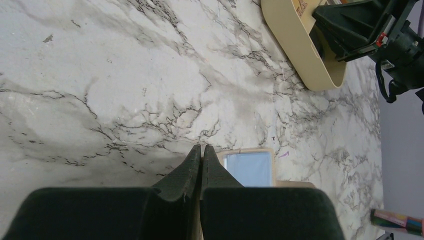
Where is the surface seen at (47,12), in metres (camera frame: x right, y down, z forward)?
(-0.100, -0.066, 0.129)

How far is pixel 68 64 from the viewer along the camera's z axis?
0.134 meters

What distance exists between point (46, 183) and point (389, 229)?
690mm

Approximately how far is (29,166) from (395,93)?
1.526 ft

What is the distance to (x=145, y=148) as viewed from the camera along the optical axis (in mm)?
164

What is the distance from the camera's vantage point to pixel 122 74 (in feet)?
0.513

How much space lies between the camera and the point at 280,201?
0.107 feet

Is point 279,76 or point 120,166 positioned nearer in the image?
point 120,166

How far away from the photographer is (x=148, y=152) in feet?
0.544

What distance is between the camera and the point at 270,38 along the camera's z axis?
0.944 ft

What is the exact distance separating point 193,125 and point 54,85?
105 mm

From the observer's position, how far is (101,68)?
0.147 metres

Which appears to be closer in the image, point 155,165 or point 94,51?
point 94,51

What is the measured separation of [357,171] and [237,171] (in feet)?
1.384

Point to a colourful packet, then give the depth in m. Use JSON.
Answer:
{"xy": [397, 220], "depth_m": 0.507}

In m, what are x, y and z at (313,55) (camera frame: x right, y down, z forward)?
(0.132, -0.088, 0.284)

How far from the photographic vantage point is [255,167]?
240mm

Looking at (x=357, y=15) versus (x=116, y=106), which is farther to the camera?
(x=357, y=15)
